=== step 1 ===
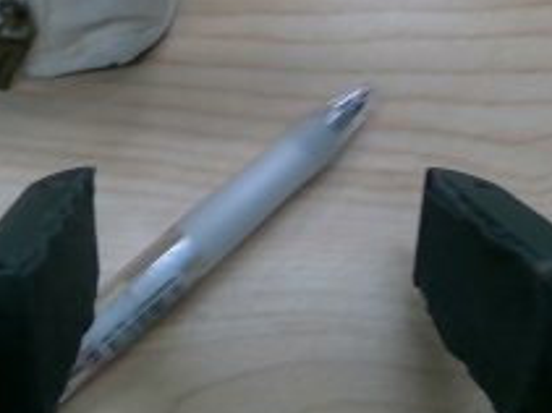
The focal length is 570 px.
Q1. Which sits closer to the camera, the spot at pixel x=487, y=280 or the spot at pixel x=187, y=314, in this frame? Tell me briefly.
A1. The spot at pixel x=487, y=280 is closer to the camera.

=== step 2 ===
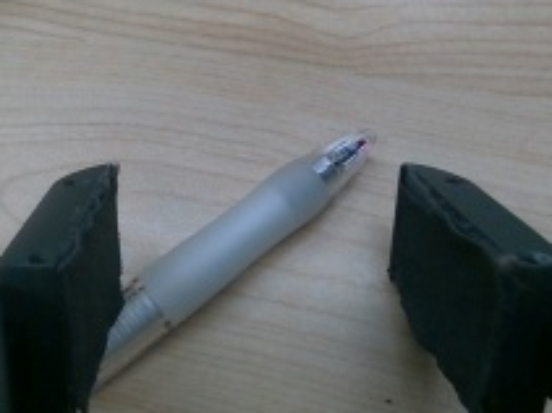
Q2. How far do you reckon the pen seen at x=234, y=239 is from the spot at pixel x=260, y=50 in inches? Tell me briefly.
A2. Straight line: 2.0in.

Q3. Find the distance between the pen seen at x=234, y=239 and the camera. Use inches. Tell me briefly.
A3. Its depth is about 4.2in.

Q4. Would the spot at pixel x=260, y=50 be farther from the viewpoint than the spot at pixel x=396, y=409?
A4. Yes

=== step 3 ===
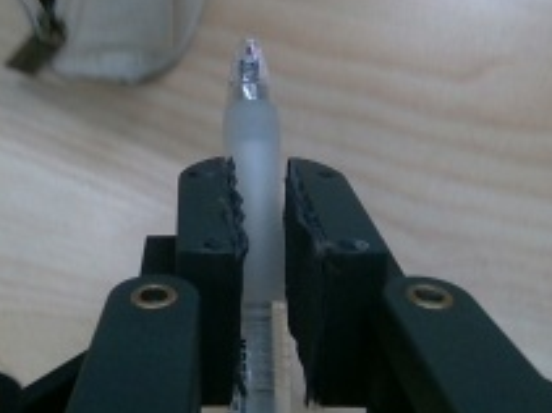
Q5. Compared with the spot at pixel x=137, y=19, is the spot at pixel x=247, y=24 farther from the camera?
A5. Yes

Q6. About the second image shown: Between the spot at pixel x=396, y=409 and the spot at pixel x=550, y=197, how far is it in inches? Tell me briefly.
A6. The distance is about 2.1in.

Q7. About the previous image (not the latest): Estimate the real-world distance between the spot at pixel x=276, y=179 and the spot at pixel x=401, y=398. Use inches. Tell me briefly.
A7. Somewhere around 1.8in.

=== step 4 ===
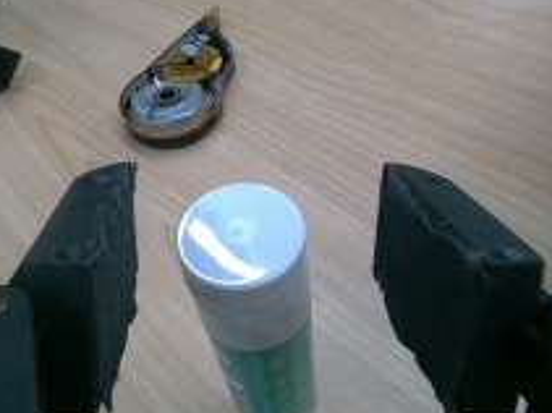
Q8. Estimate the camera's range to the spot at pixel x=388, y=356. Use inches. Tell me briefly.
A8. I'd estimate 7.6in.

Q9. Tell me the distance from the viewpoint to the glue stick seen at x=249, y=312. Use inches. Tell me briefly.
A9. The camera is 4.7in from the glue stick seen at x=249, y=312.

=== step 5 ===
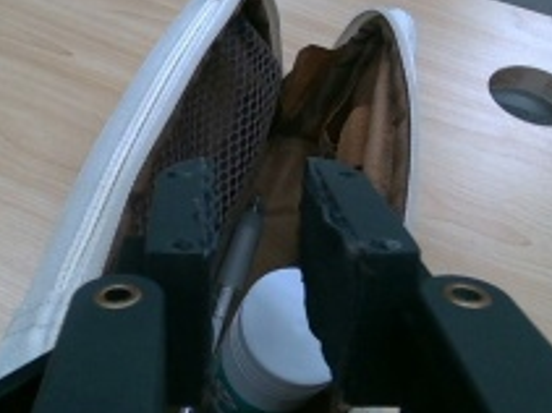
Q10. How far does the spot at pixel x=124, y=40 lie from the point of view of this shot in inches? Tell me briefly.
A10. I'd estimate 13.0in.

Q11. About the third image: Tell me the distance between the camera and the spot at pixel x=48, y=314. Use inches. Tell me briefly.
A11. Somewhere near 5.4in.

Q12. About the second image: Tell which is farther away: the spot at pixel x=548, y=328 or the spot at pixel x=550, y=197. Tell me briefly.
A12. The spot at pixel x=550, y=197.

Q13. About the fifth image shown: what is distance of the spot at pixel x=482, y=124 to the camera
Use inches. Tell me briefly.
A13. Close to 12.5in.

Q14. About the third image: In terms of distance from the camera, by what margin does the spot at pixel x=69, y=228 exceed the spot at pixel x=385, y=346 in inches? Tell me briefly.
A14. 2.8in, approximately.

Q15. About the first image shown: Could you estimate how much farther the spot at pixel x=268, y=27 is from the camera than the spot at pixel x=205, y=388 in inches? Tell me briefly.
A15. Around 1.5in deeper.

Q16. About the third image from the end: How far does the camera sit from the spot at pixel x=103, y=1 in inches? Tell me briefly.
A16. I'd estimate 5.4in.

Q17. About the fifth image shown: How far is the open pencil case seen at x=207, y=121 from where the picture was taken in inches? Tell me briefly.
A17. About 7.6in.

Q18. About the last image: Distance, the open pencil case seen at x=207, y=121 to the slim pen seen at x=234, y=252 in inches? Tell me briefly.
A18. My estimate is 2.4in.

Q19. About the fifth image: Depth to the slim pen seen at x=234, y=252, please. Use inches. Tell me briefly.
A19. It's about 9.1in away.

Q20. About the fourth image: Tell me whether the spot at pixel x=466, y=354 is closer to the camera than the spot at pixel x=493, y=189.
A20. Yes

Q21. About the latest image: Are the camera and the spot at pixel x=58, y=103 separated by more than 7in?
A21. Yes

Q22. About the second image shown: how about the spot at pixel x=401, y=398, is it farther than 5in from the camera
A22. No

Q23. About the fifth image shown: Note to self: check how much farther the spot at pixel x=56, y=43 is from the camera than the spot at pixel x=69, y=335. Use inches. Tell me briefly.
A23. 10.2in more distance.

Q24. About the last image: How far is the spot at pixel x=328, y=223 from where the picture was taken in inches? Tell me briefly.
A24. Maybe 3.5in.

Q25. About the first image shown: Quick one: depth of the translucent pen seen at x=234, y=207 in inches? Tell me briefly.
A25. Depth: 4.6in.

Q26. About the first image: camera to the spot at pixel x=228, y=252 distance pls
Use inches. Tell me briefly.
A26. 4.6in from the camera.

